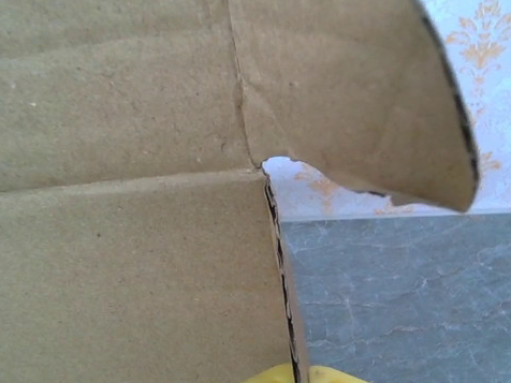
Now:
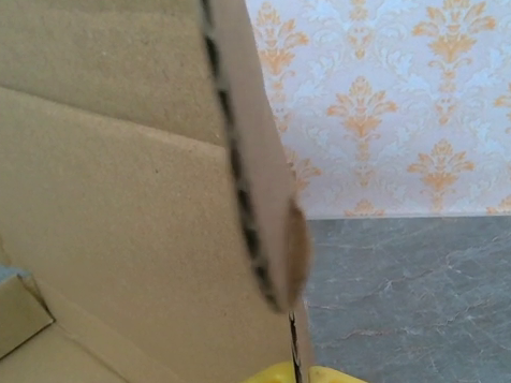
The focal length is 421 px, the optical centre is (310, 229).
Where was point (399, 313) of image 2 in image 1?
[437, 310]
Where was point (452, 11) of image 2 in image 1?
[483, 20]
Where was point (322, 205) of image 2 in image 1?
[353, 204]
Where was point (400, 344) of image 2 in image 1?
[440, 339]
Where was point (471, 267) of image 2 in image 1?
[502, 264]
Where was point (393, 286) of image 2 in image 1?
[429, 284]
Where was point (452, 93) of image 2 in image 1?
[481, 98]
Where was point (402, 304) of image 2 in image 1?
[438, 300]
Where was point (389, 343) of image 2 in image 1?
[429, 338]
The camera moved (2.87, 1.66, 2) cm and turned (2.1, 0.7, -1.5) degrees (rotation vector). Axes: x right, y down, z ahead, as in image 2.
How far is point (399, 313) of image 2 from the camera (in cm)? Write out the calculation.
Same point in image 1: (437, 310)
Lens distortion: small
Without the rotation = (437, 310) rotated by (-2.1, -0.7, 1.5) degrees = (430, 329)
Shift in x = 430 - 399 = 31 px
Pixels from centre = 430 - 310 = 120 px
Depth = (focal length * move right - pixels from centre * move ahead) / shift = (421 * 2.87 - 120 * 2) / 31 = (1208.27 - 240) / 31 = 968.27 / 31 = 31.2 cm
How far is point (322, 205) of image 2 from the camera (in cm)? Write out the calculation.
Same point in image 1: (353, 204)
Lens distortion: small
Without the rotation = (353, 204) rotated by (-2.1, -0.7, 1.5) degrees = (348, 221)
Shift in x = 348 - 322 = 26 px
Pixels from centre = 348 - 310 = 38 px
Depth = (focal length * move right - pixels from centre * move ahead) / shift = (421 * 2.87 - 38 * 2) / 26 = (1208.27 - 76) / 26 = 1132.27 / 26 = 43.5 cm
